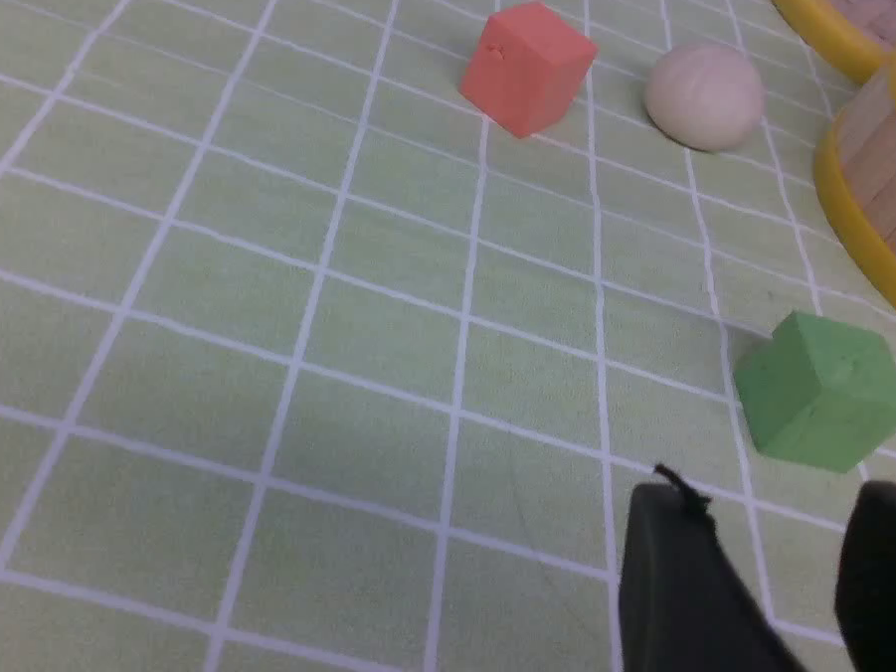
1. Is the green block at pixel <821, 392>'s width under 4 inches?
yes
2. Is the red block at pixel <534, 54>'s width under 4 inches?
yes
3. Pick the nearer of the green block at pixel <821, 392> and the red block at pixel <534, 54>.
the green block
